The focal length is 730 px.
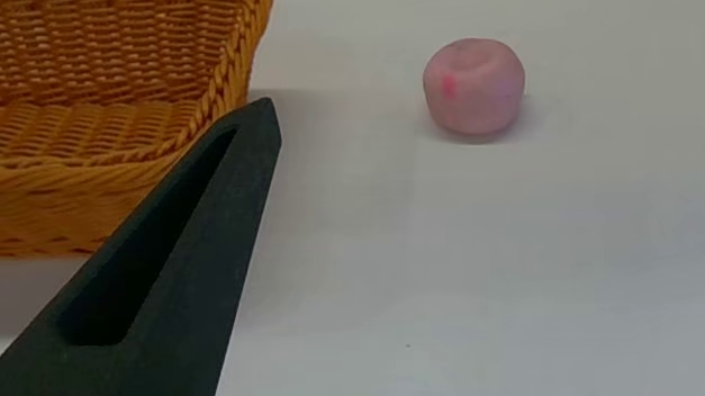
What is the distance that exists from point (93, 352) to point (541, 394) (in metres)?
0.249

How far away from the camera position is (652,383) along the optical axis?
0.955 feet

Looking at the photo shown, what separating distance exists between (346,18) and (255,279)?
0.855ft

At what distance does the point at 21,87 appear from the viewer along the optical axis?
19.76 inches

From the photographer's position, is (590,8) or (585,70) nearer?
(585,70)

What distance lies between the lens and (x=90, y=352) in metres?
0.082

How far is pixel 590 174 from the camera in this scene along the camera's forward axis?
1.277 feet

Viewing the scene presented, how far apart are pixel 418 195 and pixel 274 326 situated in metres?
0.105

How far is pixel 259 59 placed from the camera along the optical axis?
53.0 centimetres

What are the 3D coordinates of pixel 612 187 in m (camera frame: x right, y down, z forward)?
(0.141, -0.005, 0.379)

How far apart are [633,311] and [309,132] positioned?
0.742 feet

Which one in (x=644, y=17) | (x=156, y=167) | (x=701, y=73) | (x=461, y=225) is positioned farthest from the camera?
(x=644, y=17)

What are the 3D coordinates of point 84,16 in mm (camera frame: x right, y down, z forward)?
(-158, -110, 466)

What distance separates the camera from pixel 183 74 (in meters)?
0.475

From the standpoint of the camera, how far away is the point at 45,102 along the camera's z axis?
50.6 cm

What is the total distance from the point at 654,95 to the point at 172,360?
0.412 metres

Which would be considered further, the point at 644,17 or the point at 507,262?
the point at 644,17

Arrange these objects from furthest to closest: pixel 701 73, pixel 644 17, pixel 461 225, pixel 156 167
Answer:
pixel 644 17, pixel 701 73, pixel 461 225, pixel 156 167

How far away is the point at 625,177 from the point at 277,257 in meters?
0.191

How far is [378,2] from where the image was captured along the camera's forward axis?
22.55 inches

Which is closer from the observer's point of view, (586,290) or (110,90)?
(586,290)

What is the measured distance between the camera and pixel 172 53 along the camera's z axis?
1.538 ft

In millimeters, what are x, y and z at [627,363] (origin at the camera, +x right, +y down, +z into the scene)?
(118, 72, 300)
